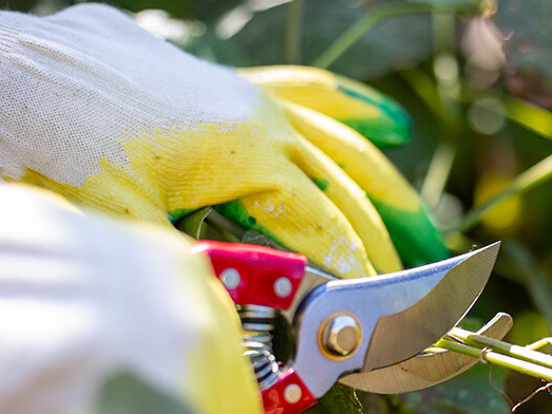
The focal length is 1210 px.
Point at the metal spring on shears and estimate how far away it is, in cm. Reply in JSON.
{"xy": [260, 342], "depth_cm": 43.2}
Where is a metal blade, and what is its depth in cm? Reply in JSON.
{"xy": [388, 315], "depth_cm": 44.0}
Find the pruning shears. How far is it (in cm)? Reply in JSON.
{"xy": [349, 323], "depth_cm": 43.2}
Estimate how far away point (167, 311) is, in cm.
33.0
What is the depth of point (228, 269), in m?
0.41
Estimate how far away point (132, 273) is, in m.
0.34
